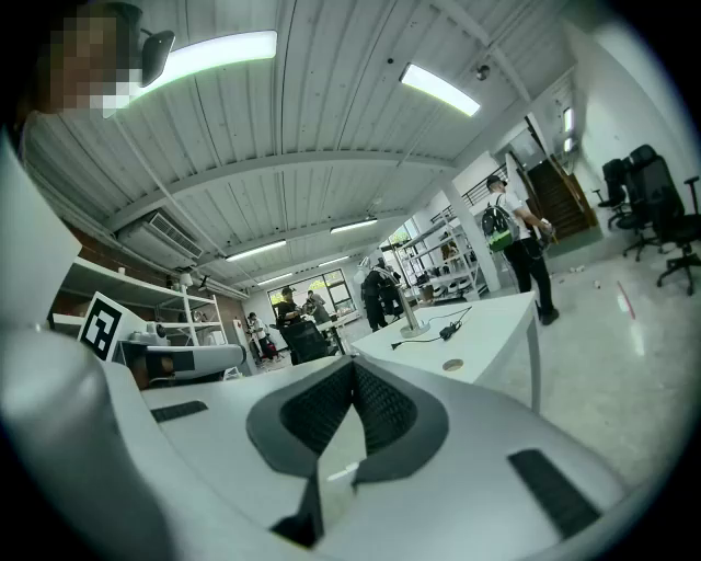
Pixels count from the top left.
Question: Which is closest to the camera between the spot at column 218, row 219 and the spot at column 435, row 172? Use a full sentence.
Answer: The spot at column 218, row 219 and the spot at column 435, row 172 differ in depth, and the closer of them is the spot at column 218, row 219.

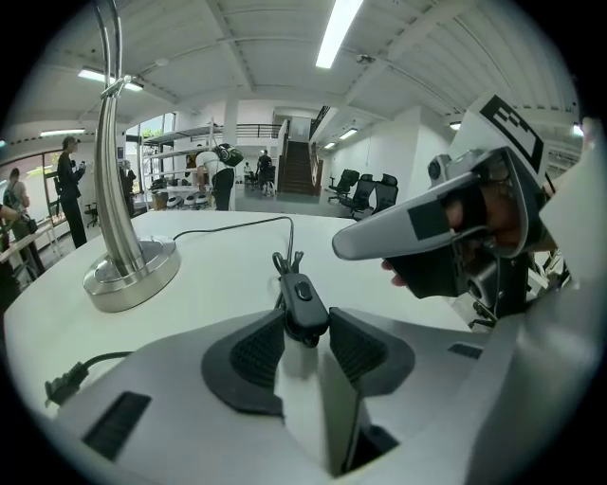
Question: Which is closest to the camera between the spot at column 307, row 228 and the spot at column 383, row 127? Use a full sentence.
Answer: The spot at column 307, row 228 and the spot at column 383, row 127 differ in depth, and the closer of them is the spot at column 307, row 228.

